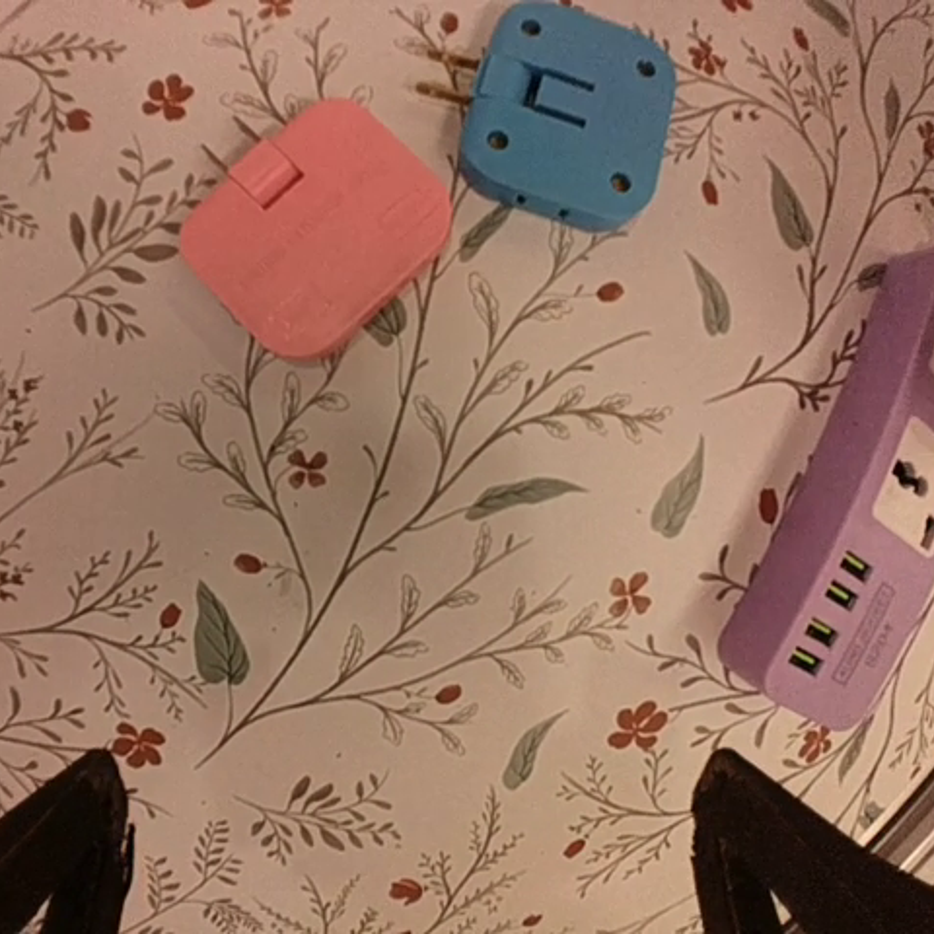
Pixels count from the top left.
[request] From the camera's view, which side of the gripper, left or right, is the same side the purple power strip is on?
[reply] right
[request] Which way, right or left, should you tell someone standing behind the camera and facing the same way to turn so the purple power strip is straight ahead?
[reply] right
